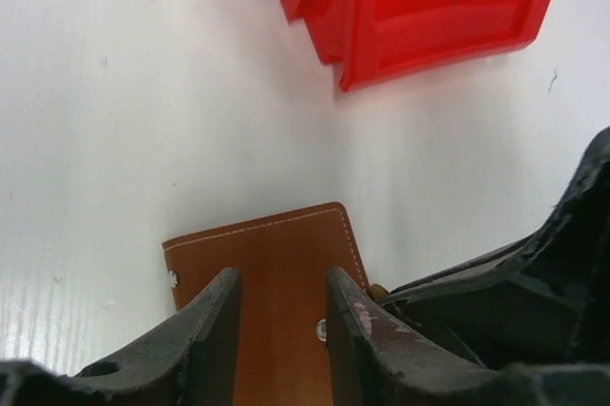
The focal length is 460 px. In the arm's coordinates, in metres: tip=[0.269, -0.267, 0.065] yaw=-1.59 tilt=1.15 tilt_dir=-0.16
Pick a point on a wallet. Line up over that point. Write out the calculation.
Wallet: at (283, 247)
Spot straight below the gripper: (252, 291)
Offset right in the image ≈ 0.013 m
Offset up in the image ≈ 0.019 m
Image right, in the arm's axes = (cos(yaw), sin(yaw)) = (cos(-1.59), sin(-1.59)) = (-0.019, -1.000)
Image up, in the arm's axes = (-sin(yaw), cos(yaw)) = (1.000, -0.019)
Move = offset right × image right + offset up × image up = 0.013 × (-0.019, -1.000) + 0.019 × (1.000, -0.019) = (0.019, -0.013) m
New position = tip + move = (0.269, -0.267) + (0.019, -0.013) = (0.288, -0.280) m
Distance to move = √(0.019² + (-0.013)²) = 0.023 m
Lined up to begin with (within 0.02 m)? 0.023 ≥ 0.02, so no
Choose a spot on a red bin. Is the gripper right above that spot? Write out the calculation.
Red bin: at (402, 18)
Spot straight below the gripper: (252, 291)
Offset right in the image ≈ 0.055 m
Offset up in the image ≈ 0.113 m
Image right, in the arm's axes = (cos(yaw), sin(yaw)) = (cos(-1.59), sin(-1.59)) = (-0.019, -1.000)
Image up, in the arm's axes = (-sin(yaw), cos(yaw)) = (1.000, -0.019)
Move = offset right × image right + offset up × image up = 0.055 × (-0.019, -1.000) + 0.113 × (1.000, -0.019) = (0.112, -0.057) m
New position = tip + move = (0.269, -0.267) + (0.112, -0.057) = (0.381, -0.324) m
Distance to move = √(0.112² + (-0.057)²) = 0.126 m
Lined up (within 0.02 m)? 0.126 ≥ 0.02, so no
